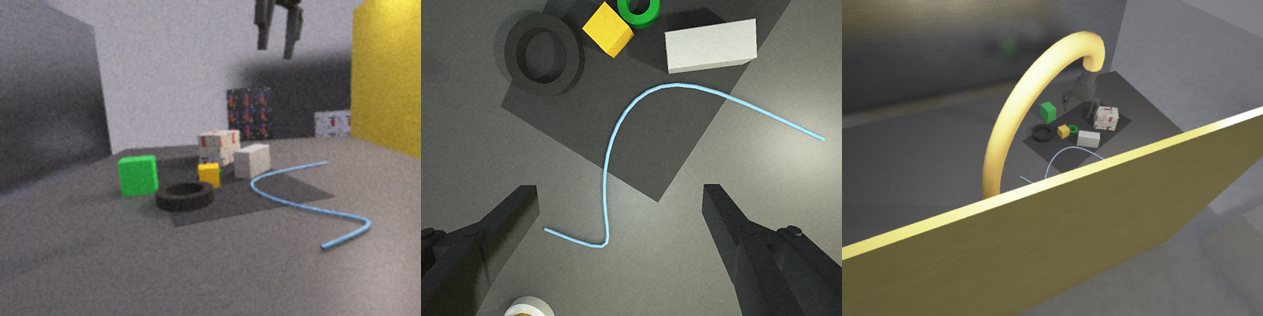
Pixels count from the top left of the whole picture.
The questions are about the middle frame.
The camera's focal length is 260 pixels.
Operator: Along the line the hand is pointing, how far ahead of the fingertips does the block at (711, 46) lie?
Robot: 19.7cm
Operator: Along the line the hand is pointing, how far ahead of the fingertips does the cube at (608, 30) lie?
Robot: 23.7cm
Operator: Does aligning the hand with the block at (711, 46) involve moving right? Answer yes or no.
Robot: yes
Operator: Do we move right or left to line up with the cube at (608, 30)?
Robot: left
